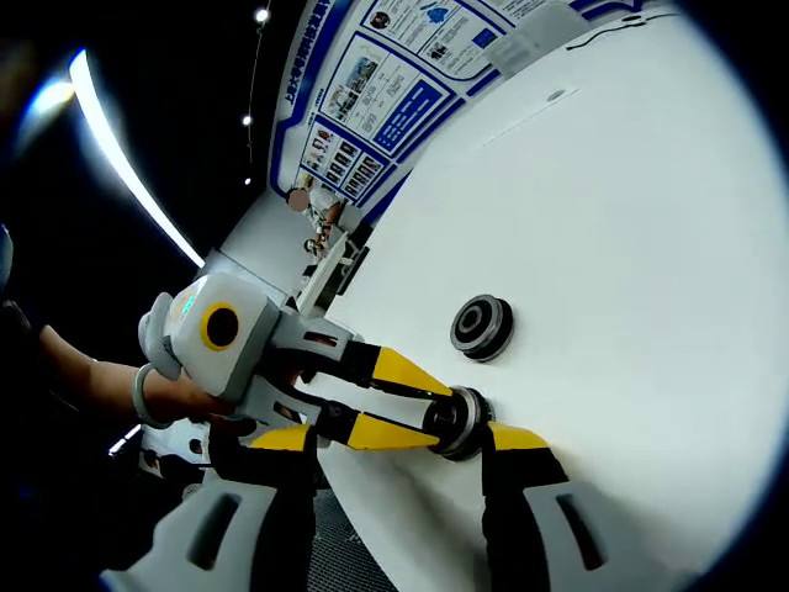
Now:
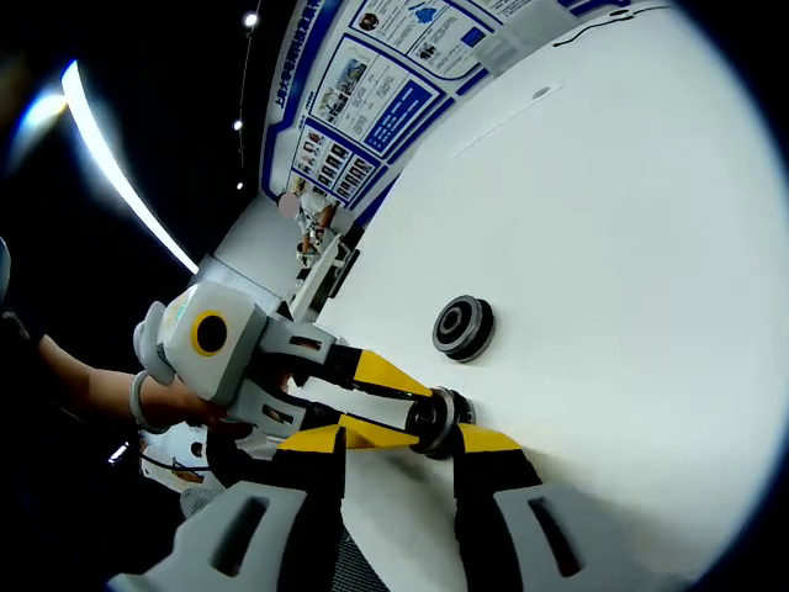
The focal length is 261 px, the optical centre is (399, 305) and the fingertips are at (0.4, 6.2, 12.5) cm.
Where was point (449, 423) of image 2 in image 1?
[471, 423]
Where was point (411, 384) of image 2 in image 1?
[431, 383]
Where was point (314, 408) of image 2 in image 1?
[330, 407]
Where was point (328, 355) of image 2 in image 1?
[344, 352]
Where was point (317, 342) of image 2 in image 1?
[333, 338]
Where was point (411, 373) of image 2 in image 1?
[430, 371]
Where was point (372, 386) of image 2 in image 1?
[391, 385]
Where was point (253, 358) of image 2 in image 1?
[264, 353]
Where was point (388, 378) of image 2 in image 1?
[408, 376]
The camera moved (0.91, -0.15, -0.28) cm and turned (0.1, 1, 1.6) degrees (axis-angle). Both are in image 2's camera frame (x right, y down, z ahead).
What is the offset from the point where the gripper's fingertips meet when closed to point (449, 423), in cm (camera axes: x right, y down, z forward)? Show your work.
In image 1: (471, 423)
Lens distortion: too large to triangulate
Depth by eye ~ 12.4 cm
Right of the camera ~ 2.6 cm
Down from the camera ~ 6.1 cm
From the fingertips = (right, down, depth) - fingertips = (2.6, 6.1, 12.4) - (0.4, 6.2, 12.5) = (2.2, -0.1, -0.1) cm
Would the fingertips close on that exact spot? maybe
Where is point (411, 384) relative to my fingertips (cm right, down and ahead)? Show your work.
In image 1: (431, 383)
Lens distortion: small
Without the rotation = (431, 383) rotated by (-0.1, -1, -1.6) degrees = (429, 382)
Disparity in x = 429 - 411 = 18 px
Pixels from centre = 429 - 399 = 30 px
Depth = (focal length * move right - pixels from centre * move ahead) / disparity = (261 * 0.91 - 30 * (-0.28)) / 18 = (237.51 - (-8.4)) / 18 = 245.91 / 18 = 13.7 cm
Right of the camera ~ 0.6 cm
Down from the camera ~ 4.3 cm
From the fingertips = (right, down, depth) - fingertips = (0.6, 4.3, 13.7) - (0.4, 6.2, 12.5) = (0.2, -1.9, 1.2) cm
Would the fingertips close on that exact spot? no
